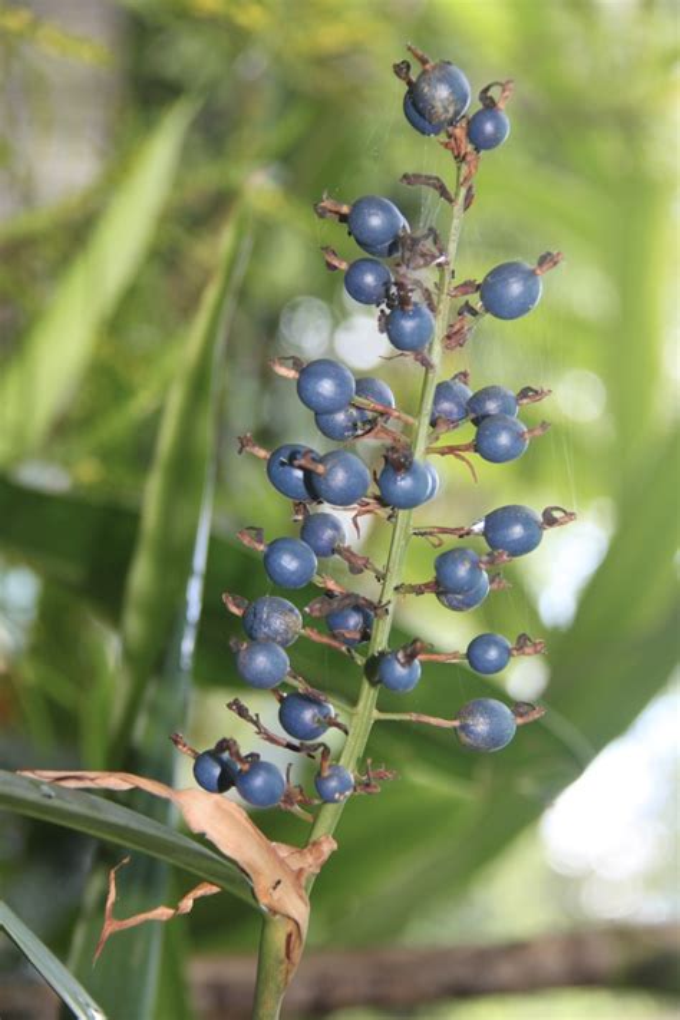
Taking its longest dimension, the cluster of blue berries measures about 6 inches.
